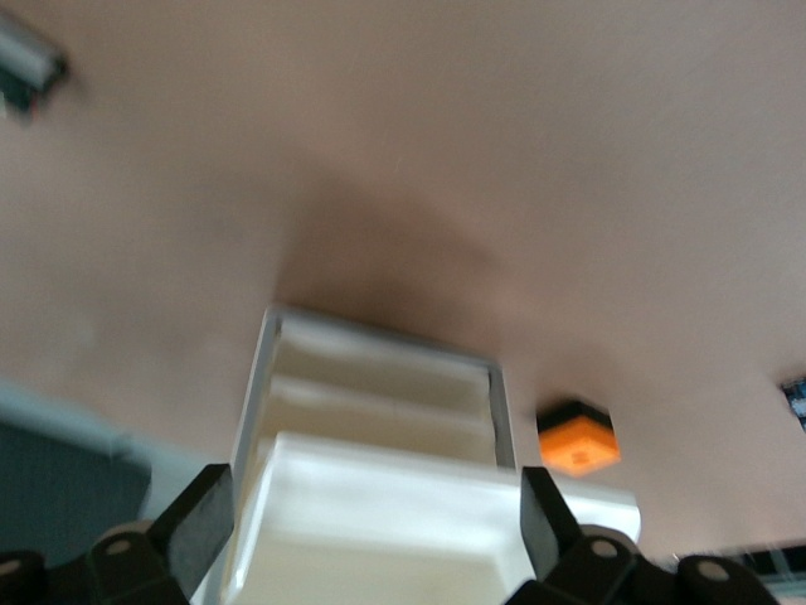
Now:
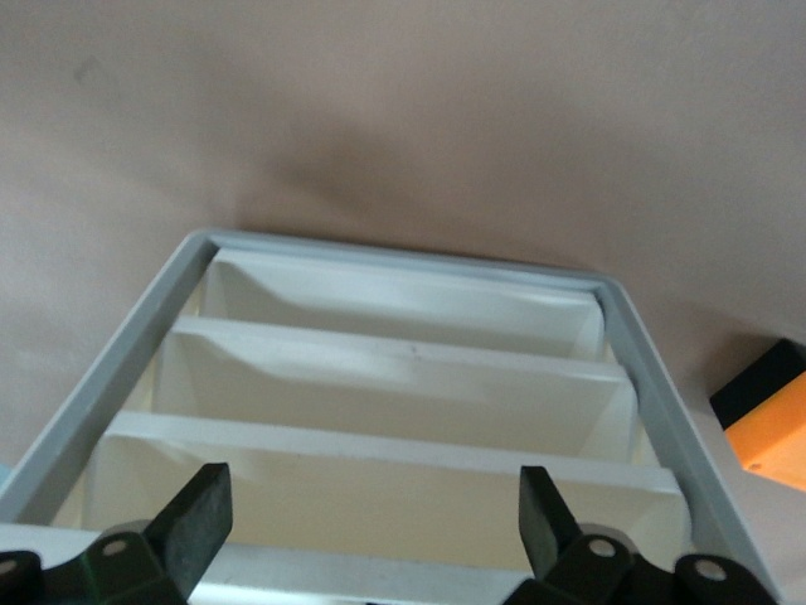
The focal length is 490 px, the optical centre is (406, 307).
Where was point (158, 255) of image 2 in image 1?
[229, 305]
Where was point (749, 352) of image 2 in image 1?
[560, 398]
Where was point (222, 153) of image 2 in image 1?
[296, 272]
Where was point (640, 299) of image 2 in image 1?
[510, 370]
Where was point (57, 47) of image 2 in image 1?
[212, 210]
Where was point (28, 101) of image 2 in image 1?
[178, 226]
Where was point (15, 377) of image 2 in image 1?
[80, 345]
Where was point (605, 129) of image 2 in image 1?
[511, 304]
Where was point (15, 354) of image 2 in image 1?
[88, 334]
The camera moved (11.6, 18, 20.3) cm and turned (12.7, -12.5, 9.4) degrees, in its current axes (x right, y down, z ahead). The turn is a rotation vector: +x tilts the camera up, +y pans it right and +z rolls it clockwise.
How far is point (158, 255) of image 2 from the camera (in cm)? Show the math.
Same point in image 1: (229, 305)
Lens distortion: small
Corrected for the turn = (229, 305) rotated by (-12.7, 12.5, -9.4) degrees = (350, 432)
Disparity in x = 350 − 158 = 192 px
Pixels from centre = 350 − 406 = -56 px
Depth = (focal length × move right − pixels from centre × move ahead) / disparity = (490 × 11.6 − (-56) × 20.3) / 192 = (5684 − (-1136.8)) / 192 = 6820.8 / 192 = 35.5 cm
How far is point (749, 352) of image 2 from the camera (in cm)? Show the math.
Same point in image 1: (560, 398)
Lens distortion: small
Corrected for the turn = (560, 398) rotated by (-12.7, 12.5, -9.4) degrees = (730, 492)
Disparity in y = 492 − 352 = 140 px
Pixels from centre = 492 − 307 = 185 px
Depth = (focal length × move down − pixels from centre × move ahead) / disparity = (490 × 18 − 185 × 20.3) / 140 = (8820 − 3755.5) / 140 = 5064.5 / 140 = 36.2 cm
